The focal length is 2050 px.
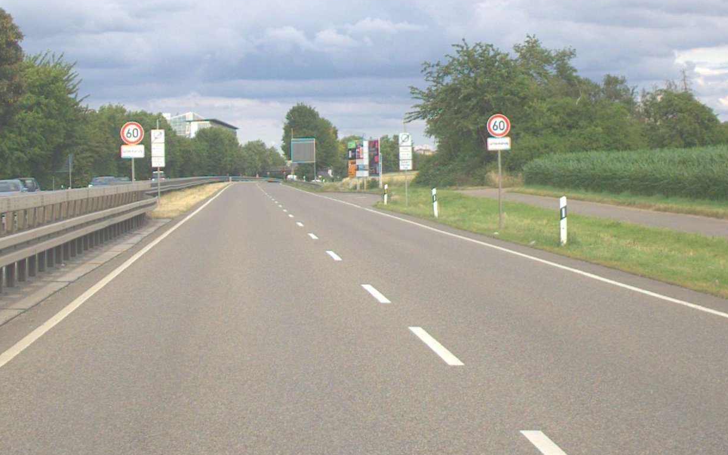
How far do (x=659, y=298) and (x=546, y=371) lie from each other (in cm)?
919

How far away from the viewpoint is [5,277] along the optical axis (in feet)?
76.9

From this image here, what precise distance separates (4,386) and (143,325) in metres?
5.71

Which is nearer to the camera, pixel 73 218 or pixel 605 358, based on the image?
pixel 605 358

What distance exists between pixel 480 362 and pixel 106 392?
3667 mm

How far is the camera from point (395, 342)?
17.8 meters

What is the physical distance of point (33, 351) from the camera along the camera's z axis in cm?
1661

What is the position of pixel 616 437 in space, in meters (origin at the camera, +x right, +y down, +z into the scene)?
(1.44, 1.19, 11.79)

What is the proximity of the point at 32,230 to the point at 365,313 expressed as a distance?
5319mm

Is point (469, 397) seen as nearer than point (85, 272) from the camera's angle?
Yes

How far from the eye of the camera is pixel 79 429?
38.4 feet

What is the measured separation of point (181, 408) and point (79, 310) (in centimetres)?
861

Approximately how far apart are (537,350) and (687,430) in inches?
204

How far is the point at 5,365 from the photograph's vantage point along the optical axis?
1534 cm

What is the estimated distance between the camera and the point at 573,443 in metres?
11.4

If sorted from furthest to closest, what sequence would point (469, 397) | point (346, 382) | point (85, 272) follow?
point (85, 272)
point (346, 382)
point (469, 397)

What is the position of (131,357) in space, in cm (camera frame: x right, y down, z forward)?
(-185, 103, 1624)

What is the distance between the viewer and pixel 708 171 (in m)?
68.8

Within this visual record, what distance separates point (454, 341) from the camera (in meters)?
18.0

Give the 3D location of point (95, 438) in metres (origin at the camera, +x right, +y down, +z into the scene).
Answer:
(-1.48, 1.16, 11.29)

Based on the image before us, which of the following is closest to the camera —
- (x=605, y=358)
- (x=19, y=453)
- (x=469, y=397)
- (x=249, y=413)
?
(x=19, y=453)

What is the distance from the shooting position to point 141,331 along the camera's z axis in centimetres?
1885

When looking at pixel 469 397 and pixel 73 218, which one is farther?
pixel 73 218
